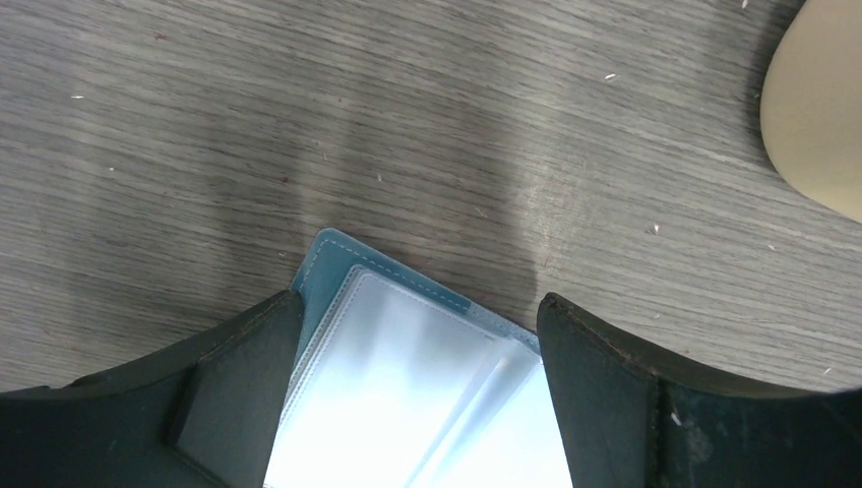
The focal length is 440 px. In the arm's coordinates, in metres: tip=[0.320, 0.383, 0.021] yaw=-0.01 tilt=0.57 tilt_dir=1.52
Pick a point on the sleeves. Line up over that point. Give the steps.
Sleeves: at (419, 305)
Spot straight below the gripper: (416, 296)
Gap right in the picture ≈ 0.001 m
Gap up in the picture ≈ -0.004 m
Picture right, in the arm's axes = (cos(yaw), sin(yaw)) = (cos(-0.01), sin(-0.01)) = (1.000, -0.010)
Picture up, in the arm's axes = (-sin(yaw), cos(yaw)) = (0.010, 1.000)
Move = gap right × picture right + gap up × picture up = 0.001 × (1.000, -0.010) + (-0.004) × (0.010, 1.000) = (0.001, -0.004) m
Target = tip + move = (0.320, 0.383) + (0.001, -0.004) = (0.321, 0.379) m
Distance to move = √(0.001² + (-0.004)²) = 0.004 m
Lined up to begin with (within 0.02 m)? 0.004 < 0.02, so yes
